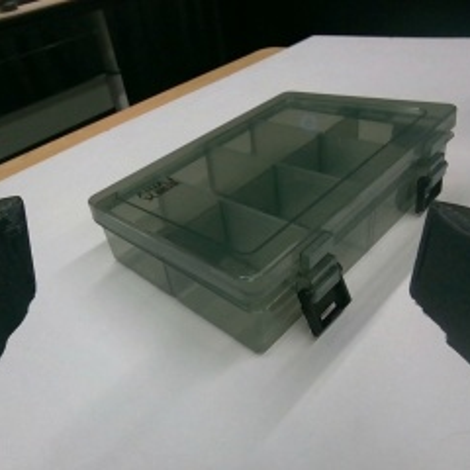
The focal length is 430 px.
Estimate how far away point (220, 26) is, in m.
2.018
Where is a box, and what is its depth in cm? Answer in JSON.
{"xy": [241, 222], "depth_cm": 23.2}
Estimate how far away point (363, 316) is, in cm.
21.0
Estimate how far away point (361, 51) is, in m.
0.581
